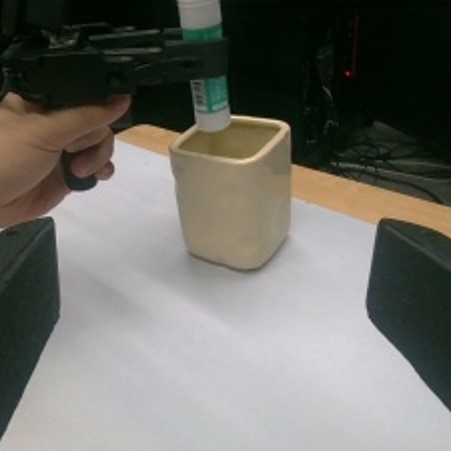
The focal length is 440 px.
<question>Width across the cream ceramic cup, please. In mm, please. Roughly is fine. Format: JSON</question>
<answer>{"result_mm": 93}</answer>
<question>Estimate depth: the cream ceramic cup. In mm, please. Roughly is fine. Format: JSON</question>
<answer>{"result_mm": 313}</answer>
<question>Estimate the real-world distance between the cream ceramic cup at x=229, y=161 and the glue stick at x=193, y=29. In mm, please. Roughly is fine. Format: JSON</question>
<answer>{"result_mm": 93}</answer>
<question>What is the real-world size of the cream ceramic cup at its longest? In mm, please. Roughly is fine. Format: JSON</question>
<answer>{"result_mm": 131}</answer>
